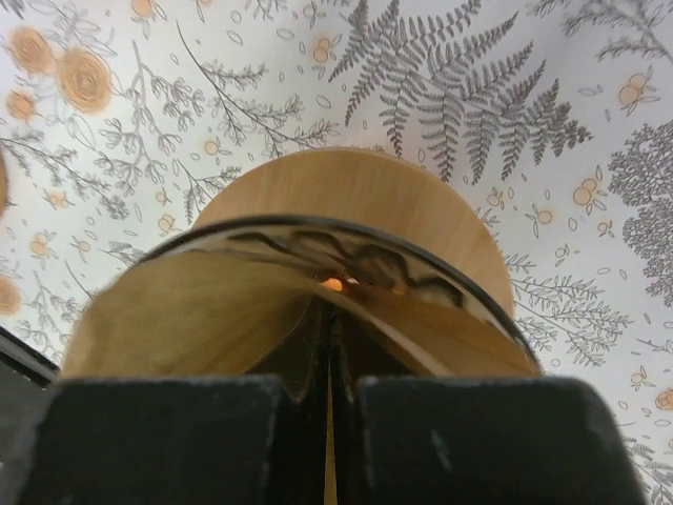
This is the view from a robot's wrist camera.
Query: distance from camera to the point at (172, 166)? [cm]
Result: approximately 28.6 cm
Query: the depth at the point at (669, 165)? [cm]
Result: approximately 23.9 cm
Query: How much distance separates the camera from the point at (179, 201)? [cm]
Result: approximately 29.3 cm
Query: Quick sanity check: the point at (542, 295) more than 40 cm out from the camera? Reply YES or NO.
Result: NO
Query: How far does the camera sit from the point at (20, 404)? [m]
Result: approximately 0.380 m
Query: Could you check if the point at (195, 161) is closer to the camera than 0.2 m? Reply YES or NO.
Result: NO
